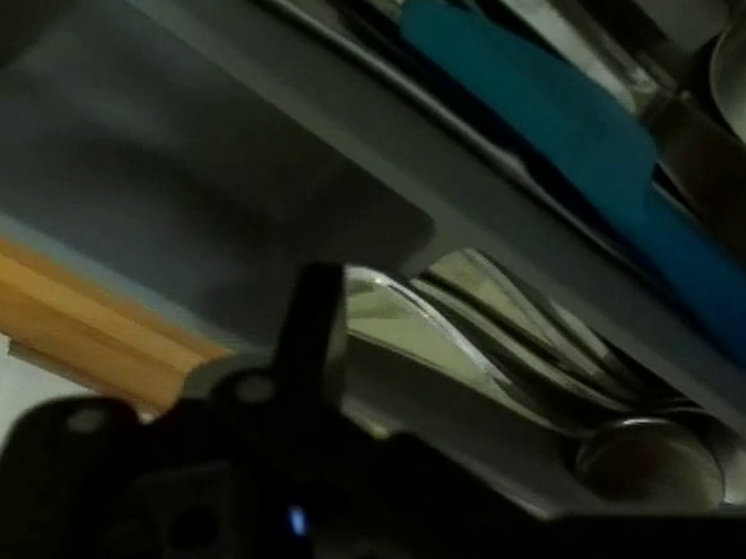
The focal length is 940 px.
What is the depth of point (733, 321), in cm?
27.1
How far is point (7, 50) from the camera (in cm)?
21.7
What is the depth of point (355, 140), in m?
0.195
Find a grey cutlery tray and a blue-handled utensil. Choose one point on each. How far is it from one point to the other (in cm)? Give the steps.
Grey cutlery tray: at (69, 86), depth ≈ 22.7 cm
Blue-handled utensil: at (560, 112), depth ≈ 21.4 cm
Offset across the image ≈ 11.6 cm
Depth offset = 22.7 - 21.4 = 1.3 cm
Total distance = √(offset across the image² + depth offset²) = √(11.6² + 1.3²) = 11.7 cm
